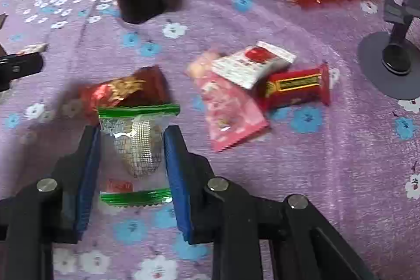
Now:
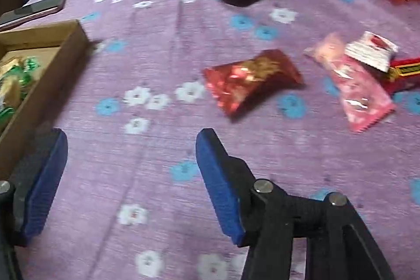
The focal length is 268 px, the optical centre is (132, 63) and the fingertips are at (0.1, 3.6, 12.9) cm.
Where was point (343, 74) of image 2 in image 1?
[207, 91]
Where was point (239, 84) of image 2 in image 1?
[104, 102]
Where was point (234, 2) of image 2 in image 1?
[130, 20]
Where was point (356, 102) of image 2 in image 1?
[217, 120]
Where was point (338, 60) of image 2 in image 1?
[204, 77]
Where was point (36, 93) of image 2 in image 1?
out of view
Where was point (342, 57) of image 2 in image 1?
[208, 73]
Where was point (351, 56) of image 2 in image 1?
[216, 73]
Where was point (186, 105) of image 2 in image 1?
[67, 120]
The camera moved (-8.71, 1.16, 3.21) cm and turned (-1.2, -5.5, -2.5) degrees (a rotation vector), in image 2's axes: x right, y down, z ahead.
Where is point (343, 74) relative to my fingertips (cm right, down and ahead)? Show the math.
Match in image 1: (207, 91)
Lens distortion: too large to triangulate
Depth by eye ≈ 15.7 cm
Right of the camera ≈ 16.1 cm
Down from the camera ≈ 0.8 cm
Offset = (right, down, depth) - fingertips = (16.1, 0.8, 15.7) - (0.1, 3.6, 12.9) = (16.0, -2.8, 2.8) cm
Is that point where the fingertips would close? no
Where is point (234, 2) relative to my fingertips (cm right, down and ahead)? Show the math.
Match in image 1: (130, 20)
Lens distortion: too large to triangulate
Depth by eye ≈ 28.7 cm
Right of the camera ≈ 11.8 cm
Down from the camera ≈ -7.0 cm
Offset = (right, down, depth) - fingertips = (11.8, -7.0, 28.7) - (0.1, 3.6, 12.9) = (11.7, -10.6, 15.8) cm
Is that point where the fingertips would close? no
